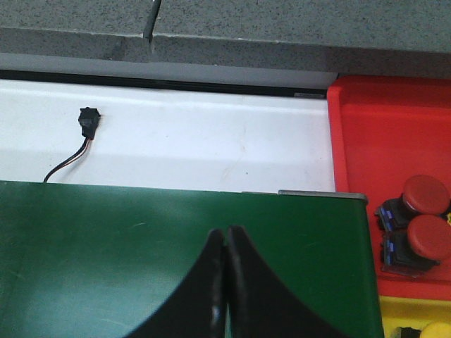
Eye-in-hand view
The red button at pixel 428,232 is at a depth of 27.9 centimeters.
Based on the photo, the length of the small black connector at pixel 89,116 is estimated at 3.7 centimeters.
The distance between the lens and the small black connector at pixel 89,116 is 42.2 centimeters.
